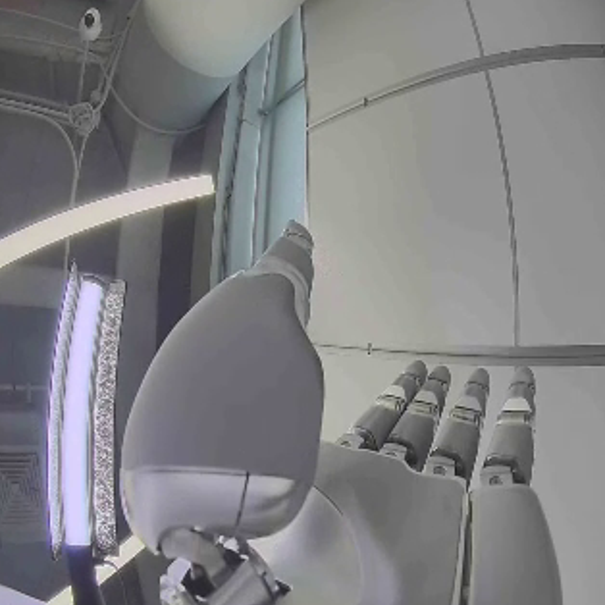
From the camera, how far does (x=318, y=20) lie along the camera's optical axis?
1.181m

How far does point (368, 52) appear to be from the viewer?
99.0 centimetres

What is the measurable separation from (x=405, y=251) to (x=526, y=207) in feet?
1.519

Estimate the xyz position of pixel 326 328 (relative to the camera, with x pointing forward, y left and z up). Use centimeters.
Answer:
(112.6, -10.3, -9.0)

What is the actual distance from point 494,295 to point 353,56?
1081 millimetres

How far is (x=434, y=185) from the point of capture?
2.773 feet

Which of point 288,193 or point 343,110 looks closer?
point 343,110

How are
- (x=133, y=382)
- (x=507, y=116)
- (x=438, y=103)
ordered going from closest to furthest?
(x=507, y=116), (x=438, y=103), (x=133, y=382)

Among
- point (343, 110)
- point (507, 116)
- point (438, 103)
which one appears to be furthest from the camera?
point (343, 110)

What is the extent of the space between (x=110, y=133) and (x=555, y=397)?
2715 millimetres

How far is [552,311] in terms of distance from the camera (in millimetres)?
585

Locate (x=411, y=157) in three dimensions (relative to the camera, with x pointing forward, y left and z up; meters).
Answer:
(0.902, -0.417, 0.458)

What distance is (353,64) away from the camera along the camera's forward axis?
1.053 m

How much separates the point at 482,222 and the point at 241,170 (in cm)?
180.3

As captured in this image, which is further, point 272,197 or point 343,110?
point 272,197

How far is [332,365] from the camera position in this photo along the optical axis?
1.031 meters

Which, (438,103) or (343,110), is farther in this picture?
(343,110)

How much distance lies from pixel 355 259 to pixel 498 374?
2.198ft

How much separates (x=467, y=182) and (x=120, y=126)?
2.126 metres

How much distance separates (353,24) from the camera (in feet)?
3.375

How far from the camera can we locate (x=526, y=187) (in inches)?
24.39

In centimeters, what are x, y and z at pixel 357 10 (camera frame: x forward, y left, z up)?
(100.5, -24.9, 120.3)

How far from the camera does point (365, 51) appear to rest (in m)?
1.003
